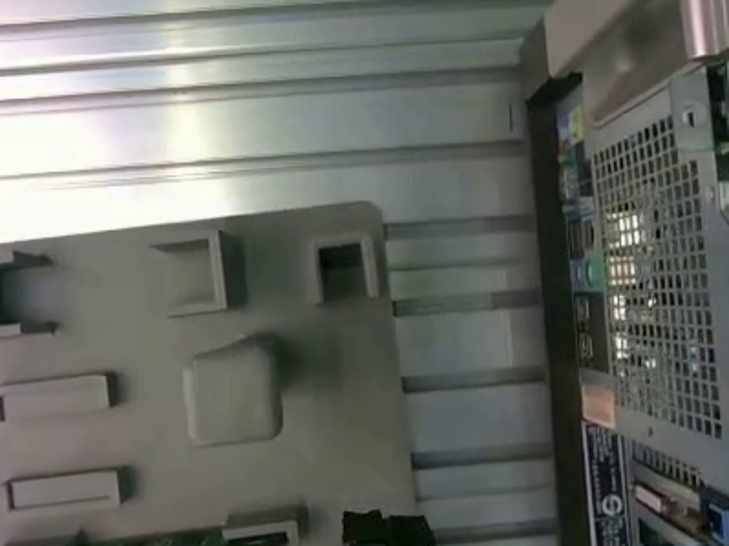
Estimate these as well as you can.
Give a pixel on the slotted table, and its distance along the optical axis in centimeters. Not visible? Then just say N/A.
(212, 57), 37.4 centimeters
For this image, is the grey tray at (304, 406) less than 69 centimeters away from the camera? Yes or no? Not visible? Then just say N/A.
yes
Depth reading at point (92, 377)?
roughly 34.5 centimeters
